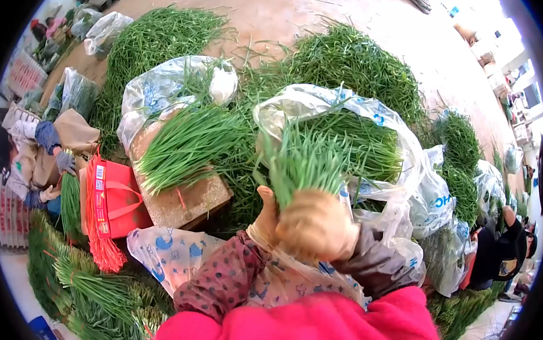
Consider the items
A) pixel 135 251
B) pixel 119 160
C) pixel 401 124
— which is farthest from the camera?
pixel 119 160

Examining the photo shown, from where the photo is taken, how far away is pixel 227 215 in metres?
0.727

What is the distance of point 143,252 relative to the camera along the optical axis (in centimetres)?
40.6

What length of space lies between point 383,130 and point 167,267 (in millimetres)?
879

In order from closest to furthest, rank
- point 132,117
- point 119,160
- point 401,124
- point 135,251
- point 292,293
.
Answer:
point 292,293, point 135,251, point 401,124, point 132,117, point 119,160

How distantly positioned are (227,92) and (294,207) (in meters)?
0.691

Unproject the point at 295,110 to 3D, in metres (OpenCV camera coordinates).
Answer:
(0.080, -0.199, 0.596)

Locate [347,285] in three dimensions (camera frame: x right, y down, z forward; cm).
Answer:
(18.2, 27.3, 35.5)

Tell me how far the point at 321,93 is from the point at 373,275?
1.944 feet

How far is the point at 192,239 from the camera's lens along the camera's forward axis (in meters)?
0.483

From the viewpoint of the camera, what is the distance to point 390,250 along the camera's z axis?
27.1 cm

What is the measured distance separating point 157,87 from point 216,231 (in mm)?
769

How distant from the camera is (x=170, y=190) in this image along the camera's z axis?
61.6cm

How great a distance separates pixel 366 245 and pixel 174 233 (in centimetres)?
50.7

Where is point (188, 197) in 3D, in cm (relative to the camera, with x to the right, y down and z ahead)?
(-29.3, 9.6, 60.8)

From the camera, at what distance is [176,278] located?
0.376 metres

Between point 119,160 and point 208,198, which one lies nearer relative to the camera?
point 208,198

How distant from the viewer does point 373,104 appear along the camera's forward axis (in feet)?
1.874

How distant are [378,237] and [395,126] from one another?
0.481 metres

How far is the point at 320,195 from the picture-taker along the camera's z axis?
0.246 metres

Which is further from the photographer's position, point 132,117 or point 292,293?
point 132,117

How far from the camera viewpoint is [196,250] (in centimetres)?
45.9

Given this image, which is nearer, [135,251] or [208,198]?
[135,251]
